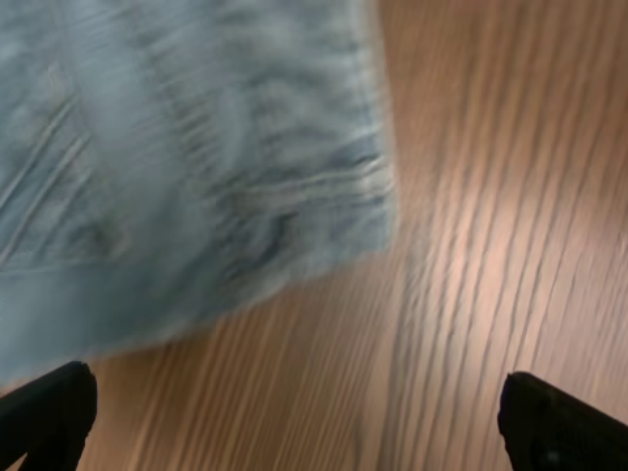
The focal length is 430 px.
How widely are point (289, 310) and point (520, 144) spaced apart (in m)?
0.126

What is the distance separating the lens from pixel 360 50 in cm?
17.2

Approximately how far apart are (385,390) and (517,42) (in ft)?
0.539

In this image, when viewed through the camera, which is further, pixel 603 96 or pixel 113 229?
pixel 603 96

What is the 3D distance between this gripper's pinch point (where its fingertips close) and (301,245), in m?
0.091

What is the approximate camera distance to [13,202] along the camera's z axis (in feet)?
0.522

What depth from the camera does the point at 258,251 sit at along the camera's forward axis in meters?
0.178

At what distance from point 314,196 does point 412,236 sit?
47 millimetres

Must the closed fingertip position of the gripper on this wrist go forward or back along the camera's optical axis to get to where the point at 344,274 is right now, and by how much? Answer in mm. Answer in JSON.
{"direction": "forward", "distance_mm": 91}

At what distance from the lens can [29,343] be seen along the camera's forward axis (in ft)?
0.551

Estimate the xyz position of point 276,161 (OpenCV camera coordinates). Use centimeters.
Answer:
(-1.5, -3.0, 17.3)

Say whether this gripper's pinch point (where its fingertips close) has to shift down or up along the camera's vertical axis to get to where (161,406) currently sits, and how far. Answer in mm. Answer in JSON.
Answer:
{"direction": "down", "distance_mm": 40}

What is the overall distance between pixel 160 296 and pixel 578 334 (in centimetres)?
20.0

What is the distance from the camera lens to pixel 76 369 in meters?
0.087

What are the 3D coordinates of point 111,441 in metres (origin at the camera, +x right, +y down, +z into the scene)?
(-0.088, 0.090, 0.180)

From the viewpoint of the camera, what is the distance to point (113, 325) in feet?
0.566

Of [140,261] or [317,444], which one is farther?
[317,444]

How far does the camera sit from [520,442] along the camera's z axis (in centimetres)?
8.9

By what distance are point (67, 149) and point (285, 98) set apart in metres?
0.087

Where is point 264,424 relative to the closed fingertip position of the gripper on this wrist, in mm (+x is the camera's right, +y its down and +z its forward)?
(-19, 51, 96)

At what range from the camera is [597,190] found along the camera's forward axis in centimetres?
20.1

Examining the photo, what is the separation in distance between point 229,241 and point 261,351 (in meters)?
0.051

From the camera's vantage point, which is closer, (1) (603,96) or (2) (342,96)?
(2) (342,96)

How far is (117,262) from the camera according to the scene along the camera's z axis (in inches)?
6.64

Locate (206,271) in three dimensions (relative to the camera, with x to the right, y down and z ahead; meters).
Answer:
(-0.045, 0.015, 0.175)
